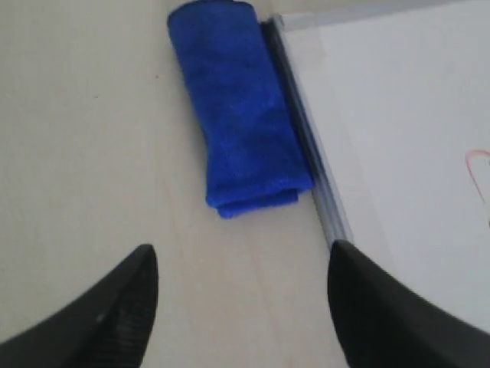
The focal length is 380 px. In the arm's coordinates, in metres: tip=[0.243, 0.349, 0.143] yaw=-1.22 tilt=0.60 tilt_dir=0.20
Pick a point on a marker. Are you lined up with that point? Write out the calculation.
Marker: pixel (478, 172)
Where the gripper would land, going straight down: (219, 265)
Gap right in the picture ≈ 0.206 m
Gap up in the picture ≈ 0.076 m
Picture right, in the arm's axes = (cos(yaw), sin(yaw)) = (cos(-1.22), sin(-1.22)) = (0.344, -0.939)
Picture up, in the arm's axes = (-sin(yaw), cos(yaw)) = (0.939, 0.344)
Move = gap right · picture right + gap up · picture up = 0.206 · (0.344, -0.939) + 0.076 · (0.939, 0.344) = (0.142, -0.167) m
Target = tip + move = (0.243, 0.349) + (0.142, -0.167) = (0.385, 0.182) m
Length of the move = √(0.142² + (-0.167)²) = 0.219 m
Lined up (within 0.02 m)? 0.219 ≥ 0.02, so no
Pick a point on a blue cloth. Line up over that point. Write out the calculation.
Blue cloth: pixel (241, 115)
Where the gripper would land, going straight down: (219, 265)
Gap right in the picture ≈ 0.008 m
Gap up in the picture ≈ 0.095 m
Picture right, in the arm's axes = (cos(yaw), sin(yaw)) = (cos(-1.22), sin(-1.22)) = (0.344, -0.939)
Picture up, in the arm's axes = (-sin(yaw), cos(yaw)) = (0.939, 0.344)
Move = gap right · picture right + gap up · picture up = 0.008 · (0.344, -0.939) + 0.095 · (0.939, 0.344) = (0.092, 0.025) m
Target = tip + move = (0.243, 0.349) + (0.092, 0.025) = (0.335, 0.374) m
Length of the move = √(0.092² + 0.025²) = 0.095 m
Lined up to begin with (within 0.02 m)? 0.095 ≥ 0.02, so no
